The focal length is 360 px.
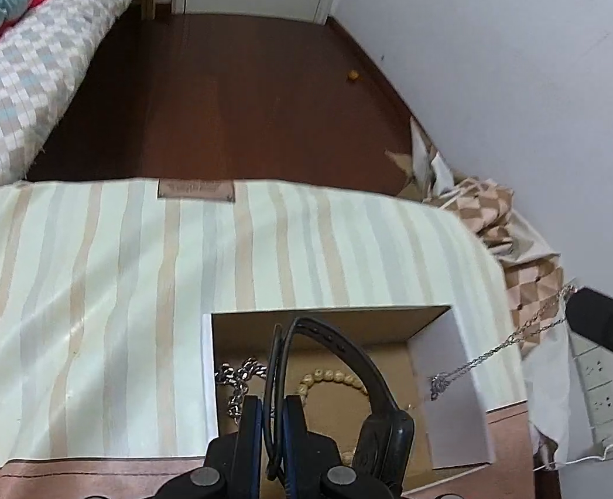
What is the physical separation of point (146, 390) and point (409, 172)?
0.815 meters

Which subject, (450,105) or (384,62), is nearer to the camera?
(450,105)

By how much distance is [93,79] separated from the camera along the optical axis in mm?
1149

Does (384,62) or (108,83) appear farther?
(384,62)

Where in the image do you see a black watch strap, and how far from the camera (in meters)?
(360,365), 0.133 meters

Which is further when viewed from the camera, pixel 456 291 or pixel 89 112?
pixel 89 112

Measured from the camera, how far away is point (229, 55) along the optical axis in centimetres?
144.6

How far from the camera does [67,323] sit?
0.225 meters

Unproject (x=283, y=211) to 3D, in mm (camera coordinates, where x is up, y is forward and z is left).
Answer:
(36, 341, 22)

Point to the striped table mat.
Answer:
[79, 312]

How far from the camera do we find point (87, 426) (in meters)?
0.186

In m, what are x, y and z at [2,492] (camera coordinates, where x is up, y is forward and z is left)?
(-0.149, 0.128, 0.198)

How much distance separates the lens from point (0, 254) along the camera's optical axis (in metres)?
0.238

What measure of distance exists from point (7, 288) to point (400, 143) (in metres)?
1.351

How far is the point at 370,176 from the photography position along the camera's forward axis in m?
1.164

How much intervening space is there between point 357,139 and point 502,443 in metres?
1.151

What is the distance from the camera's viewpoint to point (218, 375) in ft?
0.784

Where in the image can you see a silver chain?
(240, 377)

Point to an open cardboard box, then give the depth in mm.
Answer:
(448,383), 243 mm

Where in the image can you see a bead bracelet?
(334, 377)

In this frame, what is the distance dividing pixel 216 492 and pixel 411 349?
0.253 metres

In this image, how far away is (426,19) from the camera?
1.158m
